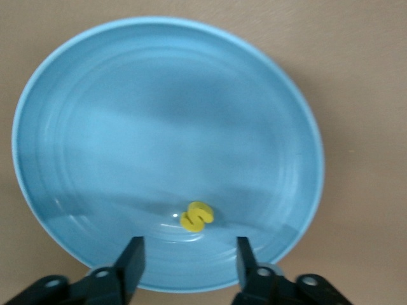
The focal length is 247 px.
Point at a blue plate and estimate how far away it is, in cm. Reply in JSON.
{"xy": [96, 127], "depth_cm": 16.4}
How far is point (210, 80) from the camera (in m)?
0.148
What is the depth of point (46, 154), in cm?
16.3
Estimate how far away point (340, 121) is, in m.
0.165
